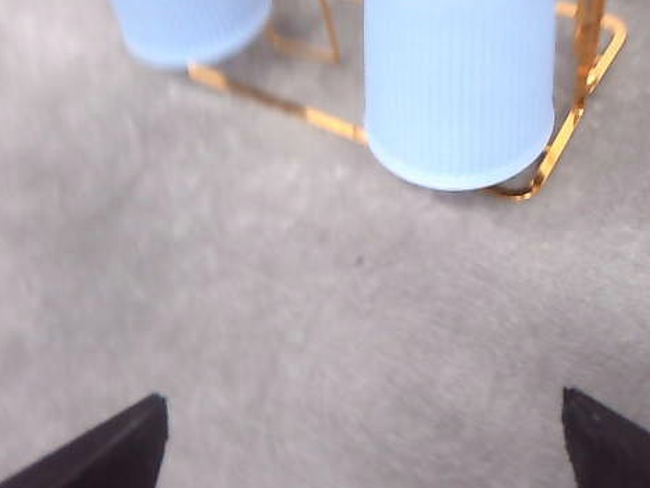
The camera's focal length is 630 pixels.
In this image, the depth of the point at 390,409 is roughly 25.4 centimeters.
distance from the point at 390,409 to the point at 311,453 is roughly 3.7 centimeters
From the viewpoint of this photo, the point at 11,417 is 29.4 centimeters away.
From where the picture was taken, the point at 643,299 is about 25.5 centimeters away.
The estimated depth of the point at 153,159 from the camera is 36.0 centimeters.
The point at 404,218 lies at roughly 30.2 centimeters from the camera.
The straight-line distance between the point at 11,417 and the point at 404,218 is 20.2 centimeters.
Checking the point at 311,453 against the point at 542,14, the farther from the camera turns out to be the point at 311,453.
